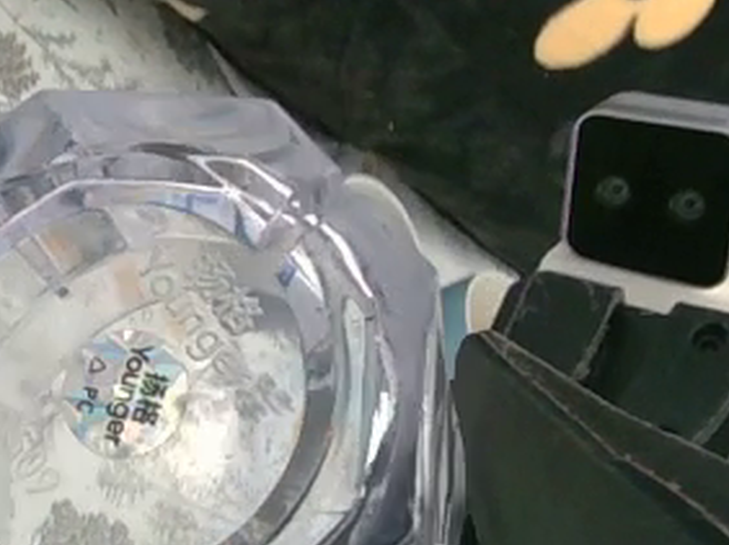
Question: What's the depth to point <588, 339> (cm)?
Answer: It's 23.6 centimetres away.

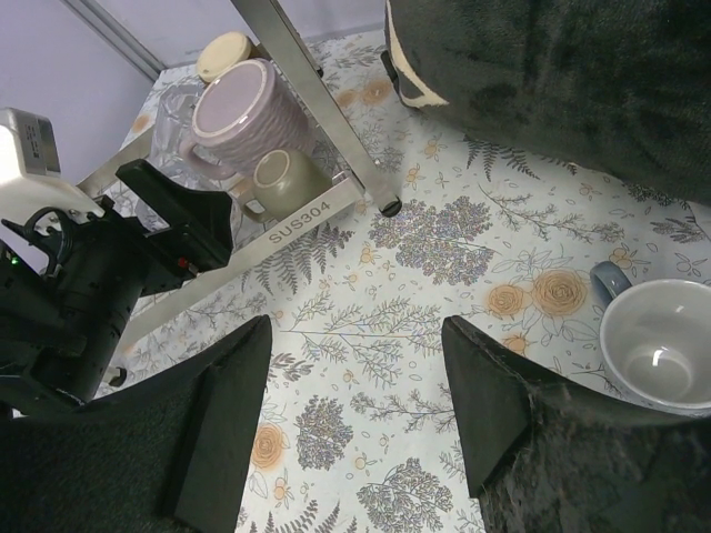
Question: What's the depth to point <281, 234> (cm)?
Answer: It's 40.5 centimetres away.

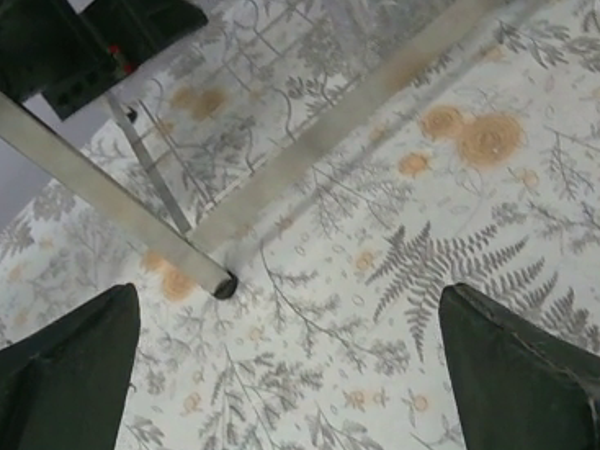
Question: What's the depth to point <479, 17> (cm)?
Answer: It's 43.6 centimetres away.

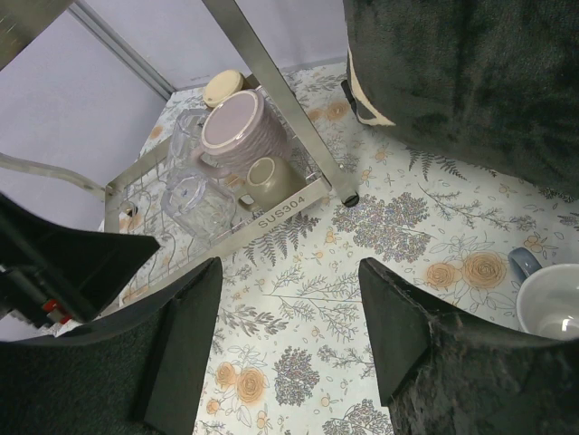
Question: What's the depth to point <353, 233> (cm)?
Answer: It's 44.3 centimetres away.

